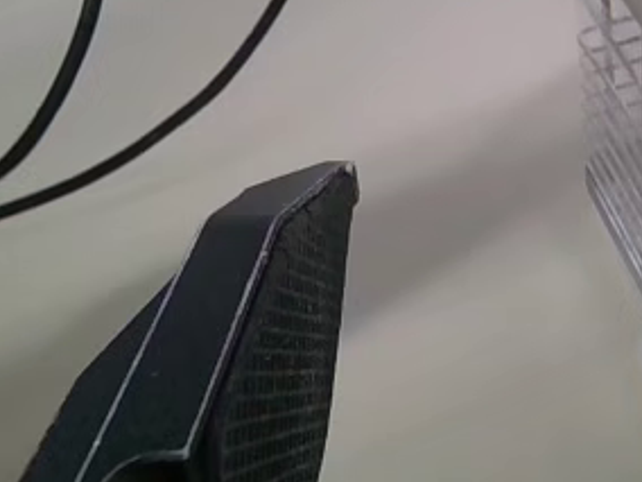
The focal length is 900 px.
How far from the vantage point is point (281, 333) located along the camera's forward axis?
75 mm

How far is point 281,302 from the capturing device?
7.6 centimetres

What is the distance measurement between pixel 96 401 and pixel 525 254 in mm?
302

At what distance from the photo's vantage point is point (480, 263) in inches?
13.94

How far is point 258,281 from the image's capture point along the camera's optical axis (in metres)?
0.073

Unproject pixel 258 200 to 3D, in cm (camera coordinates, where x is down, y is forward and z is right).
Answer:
(-0.4, 8.7, -0.6)

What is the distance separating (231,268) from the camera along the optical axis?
0.074 m

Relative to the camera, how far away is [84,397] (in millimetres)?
67

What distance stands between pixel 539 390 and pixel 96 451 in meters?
0.266

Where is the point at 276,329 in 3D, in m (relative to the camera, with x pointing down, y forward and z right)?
(0.007, 0.074, -0.003)

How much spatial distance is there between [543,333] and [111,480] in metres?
0.282

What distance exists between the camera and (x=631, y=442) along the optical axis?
288mm

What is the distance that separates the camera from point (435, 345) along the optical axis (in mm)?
334

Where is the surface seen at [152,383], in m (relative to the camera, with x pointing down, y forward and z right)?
(0.010, 0.066, -0.011)

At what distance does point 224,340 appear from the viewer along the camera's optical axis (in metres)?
0.067
